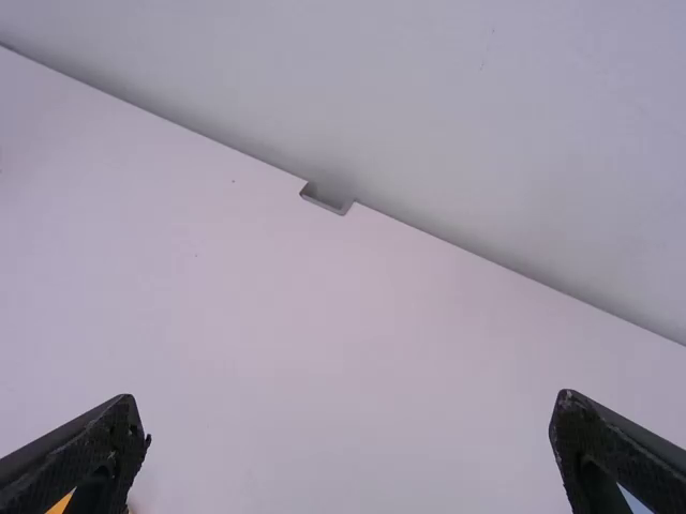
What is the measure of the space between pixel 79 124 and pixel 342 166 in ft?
1.146

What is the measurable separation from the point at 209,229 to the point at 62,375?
199 mm

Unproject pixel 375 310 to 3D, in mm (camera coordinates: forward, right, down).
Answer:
(440, 33, 50)

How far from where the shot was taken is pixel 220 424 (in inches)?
13.78

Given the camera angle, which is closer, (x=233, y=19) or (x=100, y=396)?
(x=100, y=396)

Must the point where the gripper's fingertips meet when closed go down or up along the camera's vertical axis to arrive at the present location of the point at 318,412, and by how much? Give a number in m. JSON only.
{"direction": "down", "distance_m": 0.097}

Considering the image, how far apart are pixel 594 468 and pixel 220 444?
1.046 feet

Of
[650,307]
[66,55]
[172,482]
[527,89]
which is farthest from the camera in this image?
[66,55]

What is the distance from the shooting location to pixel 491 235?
509 millimetres

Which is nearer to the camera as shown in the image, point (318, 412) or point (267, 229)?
point (318, 412)

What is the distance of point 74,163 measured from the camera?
0.504 metres

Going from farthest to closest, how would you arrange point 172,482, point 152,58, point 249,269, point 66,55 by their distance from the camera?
point 66,55
point 152,58
point 249,269
point 172,482

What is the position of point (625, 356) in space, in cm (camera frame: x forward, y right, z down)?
(44.9, 30.3, 10.2)

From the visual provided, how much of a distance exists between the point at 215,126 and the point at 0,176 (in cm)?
25.5

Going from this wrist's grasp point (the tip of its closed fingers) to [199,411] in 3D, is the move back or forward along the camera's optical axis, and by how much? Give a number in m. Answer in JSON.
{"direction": "forward", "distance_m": 0.259}

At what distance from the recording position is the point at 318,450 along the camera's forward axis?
1.144 ft

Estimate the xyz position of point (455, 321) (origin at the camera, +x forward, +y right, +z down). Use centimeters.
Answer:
(44.5, 11.7, 6.3)

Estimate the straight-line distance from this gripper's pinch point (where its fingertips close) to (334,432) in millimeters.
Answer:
287

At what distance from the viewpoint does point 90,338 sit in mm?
378

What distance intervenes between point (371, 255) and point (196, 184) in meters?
0.230

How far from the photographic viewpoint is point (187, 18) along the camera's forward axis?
0.486 metres

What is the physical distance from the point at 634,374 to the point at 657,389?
25 millimetres

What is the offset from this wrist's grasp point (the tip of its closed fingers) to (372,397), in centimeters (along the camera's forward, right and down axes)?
(28.7, 2.5, 8.9)

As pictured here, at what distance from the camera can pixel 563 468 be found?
9.0 cm

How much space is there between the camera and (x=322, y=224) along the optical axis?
502 mm

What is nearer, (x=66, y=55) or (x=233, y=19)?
(x=233, y=19)

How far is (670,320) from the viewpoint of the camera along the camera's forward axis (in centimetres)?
48.2
